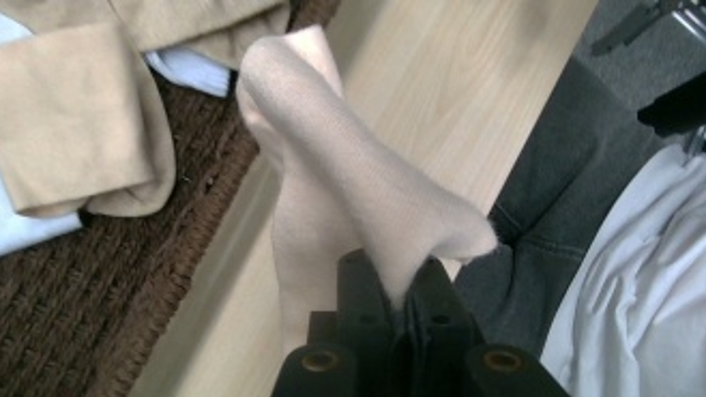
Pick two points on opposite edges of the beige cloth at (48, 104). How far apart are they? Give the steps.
Actual size ≈ 8.5 cm
Edge pixels: (39, 36), (64, 210)
Apparent size = √((64 − 39)² + (210 − 36)²) = 176 px
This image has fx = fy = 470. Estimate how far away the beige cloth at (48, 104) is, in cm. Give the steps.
Distance = focal length × actual size ÷ apparent size = 470 × 8.5 ÷ 176 = 22.7 cm
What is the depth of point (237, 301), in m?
0.292
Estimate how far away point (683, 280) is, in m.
0.366
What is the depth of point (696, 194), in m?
0.420
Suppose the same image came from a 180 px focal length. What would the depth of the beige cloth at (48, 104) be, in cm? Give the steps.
Distance = focal length × actual size ÷ apparent size = 180 × 8.5 ÷ 176 = 8.7 cm
